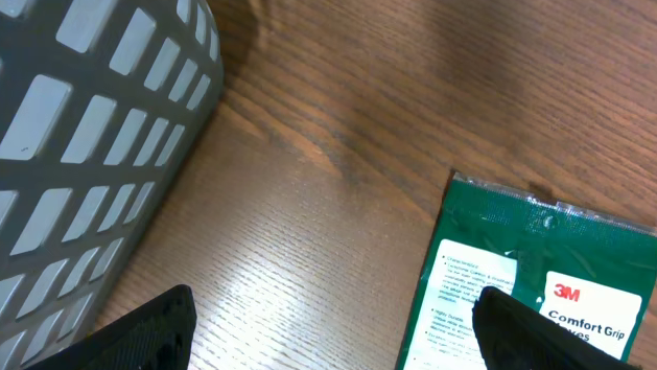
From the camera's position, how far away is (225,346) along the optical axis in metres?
0.236

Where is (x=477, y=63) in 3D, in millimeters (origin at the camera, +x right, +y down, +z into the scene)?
(103, -84, 232)

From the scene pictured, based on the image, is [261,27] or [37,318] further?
[261,27]

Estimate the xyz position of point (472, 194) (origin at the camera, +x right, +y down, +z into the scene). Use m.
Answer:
(0.095, 0.007, 0.223)

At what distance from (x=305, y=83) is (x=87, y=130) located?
146 millimetres

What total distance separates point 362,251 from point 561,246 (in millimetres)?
126

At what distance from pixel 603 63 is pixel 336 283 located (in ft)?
0.775

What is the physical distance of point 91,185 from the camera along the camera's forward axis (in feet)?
0.458

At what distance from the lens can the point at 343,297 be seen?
0.232 m

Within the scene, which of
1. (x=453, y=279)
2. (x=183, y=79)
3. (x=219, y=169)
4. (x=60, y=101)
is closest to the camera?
(x=60, y=101)

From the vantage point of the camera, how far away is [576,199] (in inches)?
8.87

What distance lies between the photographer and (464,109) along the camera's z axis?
23.1 centimetres

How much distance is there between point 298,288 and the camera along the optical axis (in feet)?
0.767

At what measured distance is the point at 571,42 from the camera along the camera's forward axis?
0.750 ft

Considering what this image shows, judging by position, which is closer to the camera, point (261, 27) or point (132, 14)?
point (132, 14)

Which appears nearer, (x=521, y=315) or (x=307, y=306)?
(x=521, y=315)

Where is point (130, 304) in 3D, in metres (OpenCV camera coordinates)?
(-0.141, 0.085, 0.240)

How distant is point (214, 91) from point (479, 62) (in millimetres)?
180

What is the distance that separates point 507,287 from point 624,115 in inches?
5.62

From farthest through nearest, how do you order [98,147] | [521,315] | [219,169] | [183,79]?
[219,169]
[183,79]
[98,147]
[521,315]

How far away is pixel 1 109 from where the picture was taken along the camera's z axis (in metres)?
0.089

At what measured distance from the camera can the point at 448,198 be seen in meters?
0.225

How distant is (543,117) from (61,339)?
32.5 cm
